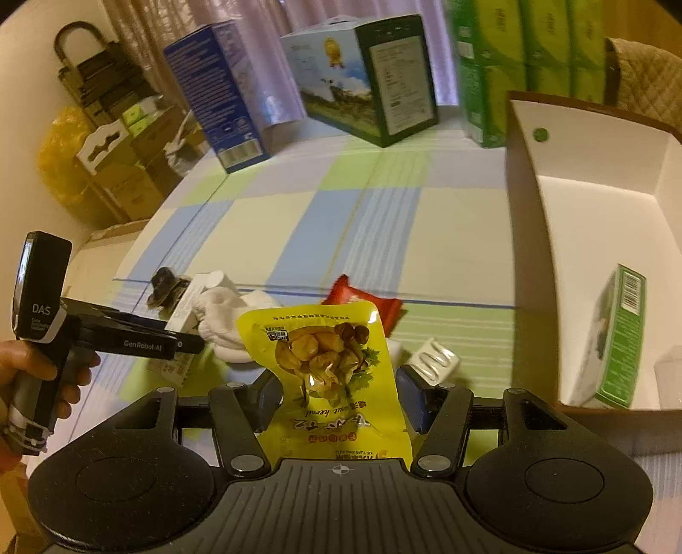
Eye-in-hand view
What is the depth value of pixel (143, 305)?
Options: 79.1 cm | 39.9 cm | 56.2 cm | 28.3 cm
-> 39.9 cm
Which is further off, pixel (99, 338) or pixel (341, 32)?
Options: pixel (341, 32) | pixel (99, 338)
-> pixel (341, 32)
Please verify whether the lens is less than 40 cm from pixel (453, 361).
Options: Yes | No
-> Yes
